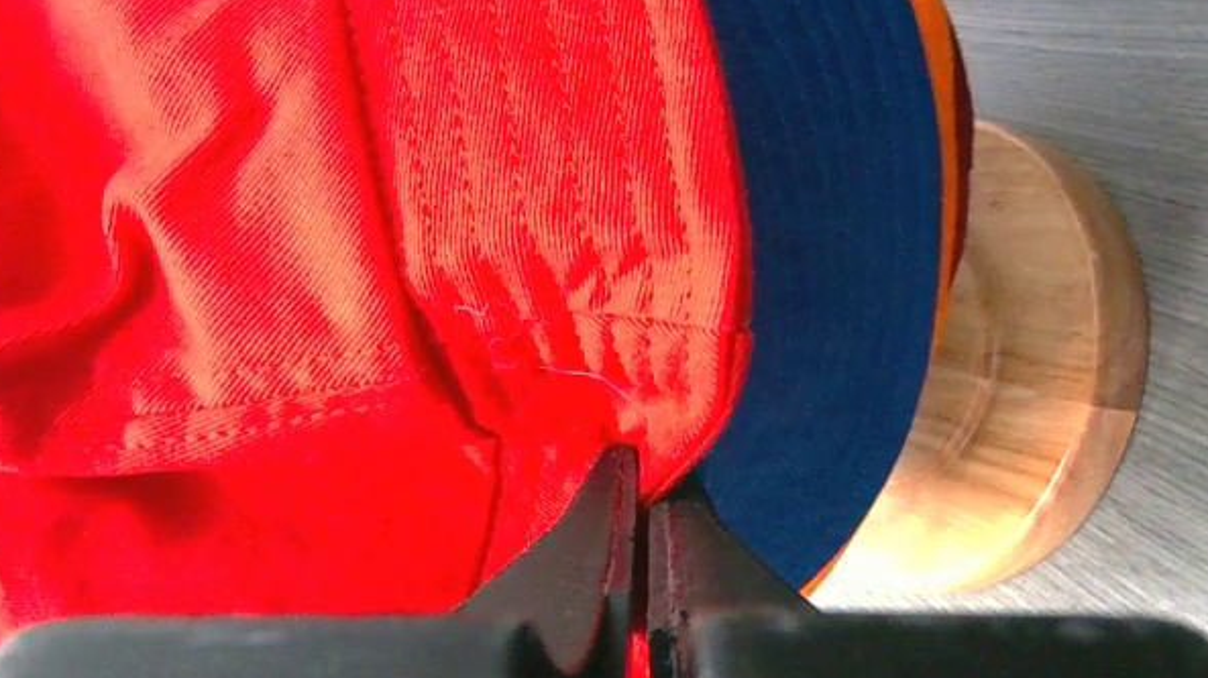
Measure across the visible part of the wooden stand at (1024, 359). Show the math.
Actual span ~ 12.6 cm
Opposite edges: (940, 591), (1091, 178)
Span in pixels = sqrt((1091 - 940)**2 + (591 - 178)**2) = 440 px
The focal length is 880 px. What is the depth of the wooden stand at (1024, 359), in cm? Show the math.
Depth = focal length * actual span / span in pixels = 880 * 12.6 / 440 = 25.2 cm
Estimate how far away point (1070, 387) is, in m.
0.230
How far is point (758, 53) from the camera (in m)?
0.130
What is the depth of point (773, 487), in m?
0.146
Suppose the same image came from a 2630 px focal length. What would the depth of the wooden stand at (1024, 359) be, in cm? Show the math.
Depth = focal length * actual span / span in pixels = 2630 * 12.6 / 440 = 75.3 cm
